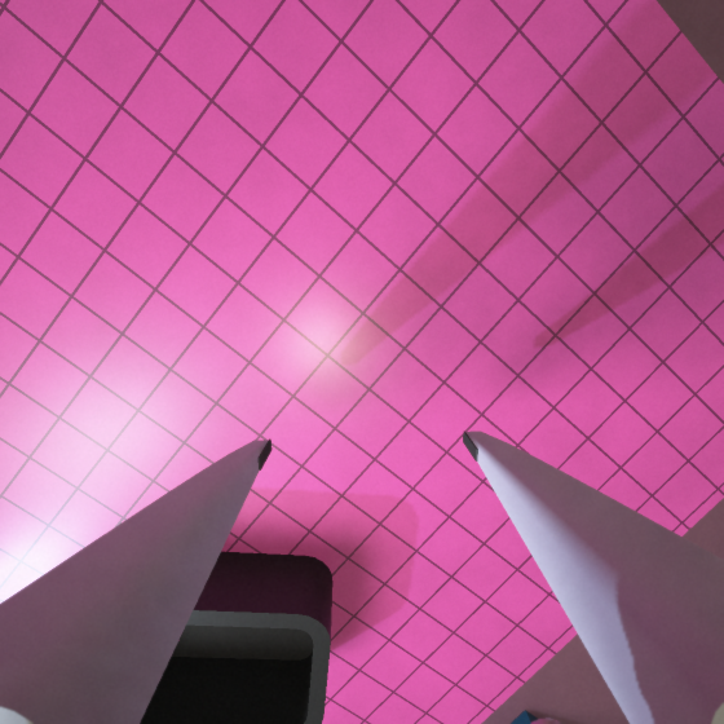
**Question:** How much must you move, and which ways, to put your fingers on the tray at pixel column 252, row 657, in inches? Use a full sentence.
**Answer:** The arm brings its fingertips to the tray by translating the gripper 2.4in to the left, 5.2in down and 1.0in forward.

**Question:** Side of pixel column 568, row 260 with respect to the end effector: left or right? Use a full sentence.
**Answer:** The side of the gripper that pixel column 568, row 260 is on is the right.

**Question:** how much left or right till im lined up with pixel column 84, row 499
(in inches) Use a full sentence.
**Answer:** Taken left-right from the claw, pixel column 84, row 499 is located 5.3in to the left.

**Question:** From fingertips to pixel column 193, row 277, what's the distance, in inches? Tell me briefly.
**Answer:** Straight-line range from the fingertips to pixel column 193, row 277: 4.0in.

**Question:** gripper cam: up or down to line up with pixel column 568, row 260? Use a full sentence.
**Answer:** In this camera frame, the fingers aim at pixel column 568, row 260 once they move up.

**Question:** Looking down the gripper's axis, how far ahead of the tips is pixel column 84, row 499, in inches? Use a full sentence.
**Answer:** Measured along the approach axis, the fingertips are short of pixel column 84, row 499 by 0.9in.

